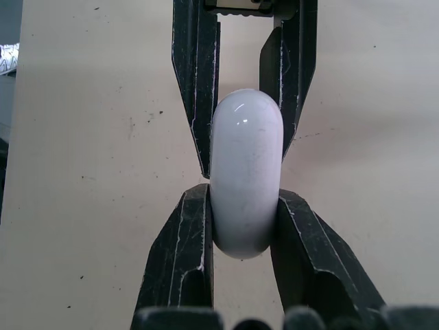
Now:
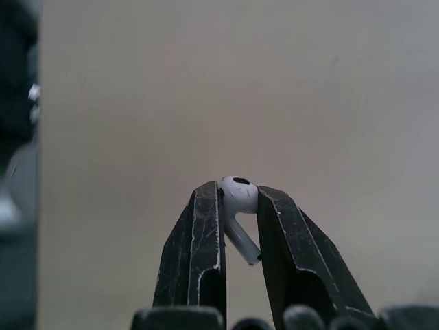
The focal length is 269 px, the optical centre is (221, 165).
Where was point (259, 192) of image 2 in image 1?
on the gripper
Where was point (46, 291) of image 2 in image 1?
out of view
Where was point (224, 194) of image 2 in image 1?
on the gripper
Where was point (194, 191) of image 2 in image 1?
on the gripper
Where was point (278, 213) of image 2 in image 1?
on the gripper
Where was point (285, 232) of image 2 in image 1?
on the gripper
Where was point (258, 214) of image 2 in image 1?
on the gripper
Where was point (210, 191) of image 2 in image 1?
on the gripper
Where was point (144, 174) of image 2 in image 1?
out of view
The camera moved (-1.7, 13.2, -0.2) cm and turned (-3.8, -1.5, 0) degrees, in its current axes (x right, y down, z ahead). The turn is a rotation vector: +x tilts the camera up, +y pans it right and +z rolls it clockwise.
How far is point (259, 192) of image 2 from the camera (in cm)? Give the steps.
Match in image 1: it moves with the camera, so can't triangulate
Depth by eye ≈ 9.0 cm
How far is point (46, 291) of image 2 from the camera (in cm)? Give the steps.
Match in image 1: out of view, so can't triangulate
Depth by eye ≈ 11.1 cm
